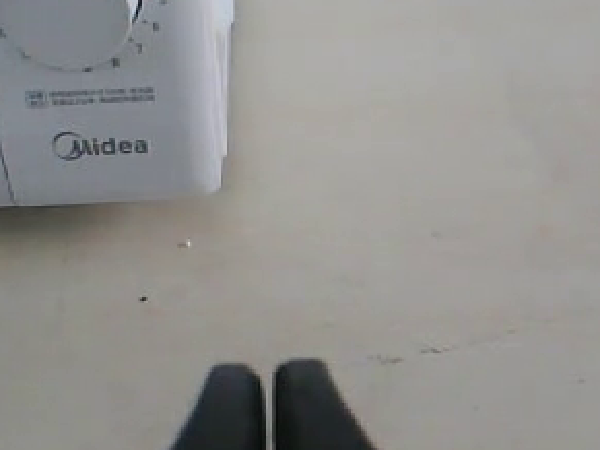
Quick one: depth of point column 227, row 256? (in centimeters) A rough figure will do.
Its depth is about 40 centimeters.

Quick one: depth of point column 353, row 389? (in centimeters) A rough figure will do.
Its depth is about 34 centimeters.

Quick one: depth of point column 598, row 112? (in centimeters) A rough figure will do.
Its depth is about 46 centimeters.

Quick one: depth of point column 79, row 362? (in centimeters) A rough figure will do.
Its depth is about 36 centimeters.

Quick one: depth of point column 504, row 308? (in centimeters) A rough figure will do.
Its depth is about 37 centimeters.

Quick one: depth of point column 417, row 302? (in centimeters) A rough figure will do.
Its depth is about 37 centimeters.

